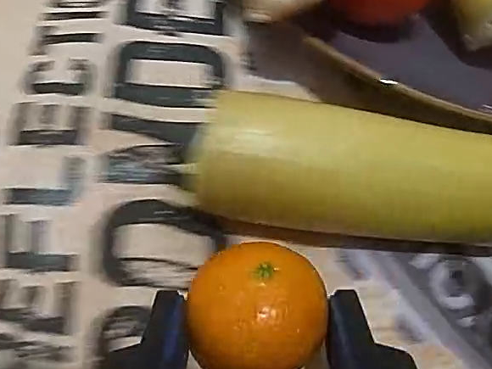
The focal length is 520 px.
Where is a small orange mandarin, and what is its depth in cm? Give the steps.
Pixel: (256, 299)
Edge pixels: (187, 315), (327, 315)
Span in pixels = 327 - 187 = 140 px
Physical span ~ 3.1 cm
Distance from the camera = focal length * physical span / span in pixels = 520 * 3.1 / 140 = 11.5 cm
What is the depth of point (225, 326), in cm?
10.6
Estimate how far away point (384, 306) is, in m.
0.14
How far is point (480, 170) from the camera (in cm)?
14.2
